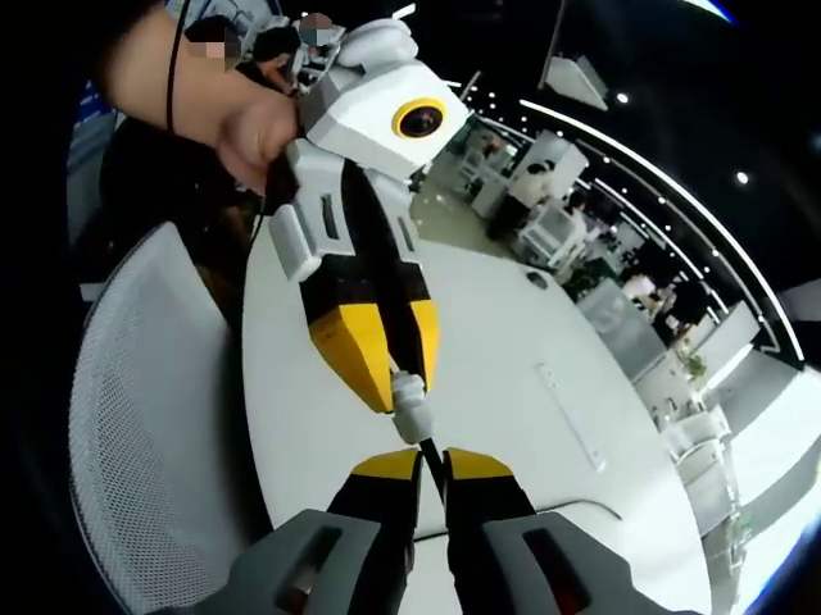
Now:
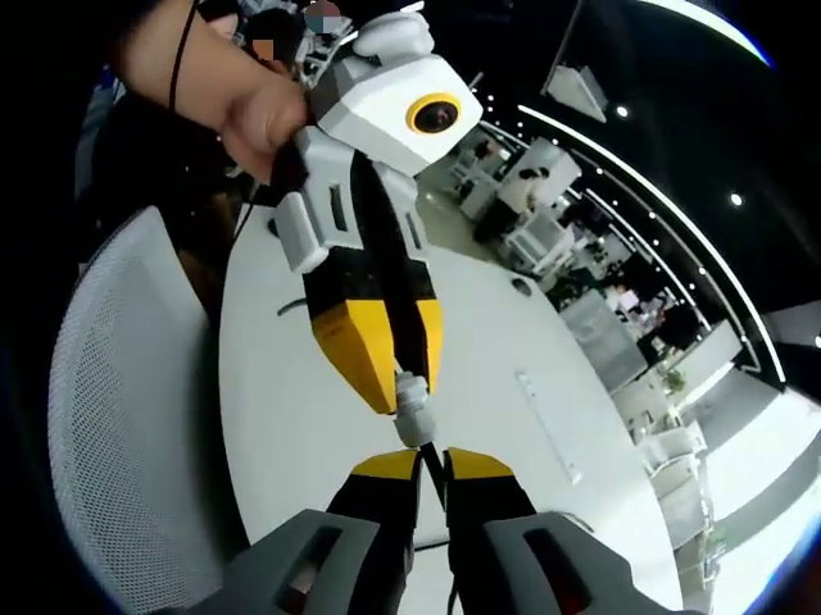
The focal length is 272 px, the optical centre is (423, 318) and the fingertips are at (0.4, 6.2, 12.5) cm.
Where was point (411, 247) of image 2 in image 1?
[403, 250]
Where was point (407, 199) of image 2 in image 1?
[398, 203]
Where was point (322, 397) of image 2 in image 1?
[337, 397]
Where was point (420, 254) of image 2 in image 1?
[412, 256]
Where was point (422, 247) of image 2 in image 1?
[415, 249]
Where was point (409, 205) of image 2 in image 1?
[401, 209]
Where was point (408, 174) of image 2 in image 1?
[399, 179]
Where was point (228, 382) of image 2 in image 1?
[253, 386]
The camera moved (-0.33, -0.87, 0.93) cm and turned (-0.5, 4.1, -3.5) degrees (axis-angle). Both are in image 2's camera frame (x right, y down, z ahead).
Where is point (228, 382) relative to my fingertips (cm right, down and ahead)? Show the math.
Same point in image 1: (253, 386)
Lens distortion: too large to triangulate
Depth by eye ≈ 25.1 cm
Right of the camera ≈ -22.7 cm
Down from the camera ≈ 7.5 cm
From the fingertips = (right, down, depth) - fingertips = (-22.7, 7.5, 25.1) - (0.4, 6.2, 12.5) = (-23.1, 1.3, 12.6) cm
If I closed now, would that point be between the fingertips? no
